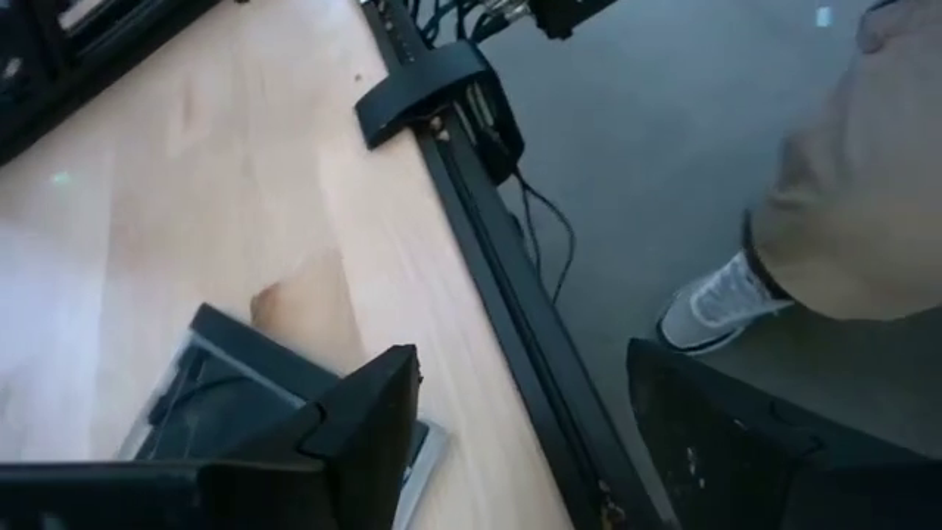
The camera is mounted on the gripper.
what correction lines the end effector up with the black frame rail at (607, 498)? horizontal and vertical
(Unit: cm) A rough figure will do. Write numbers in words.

Two centimetres to the right, then three centimetres down.

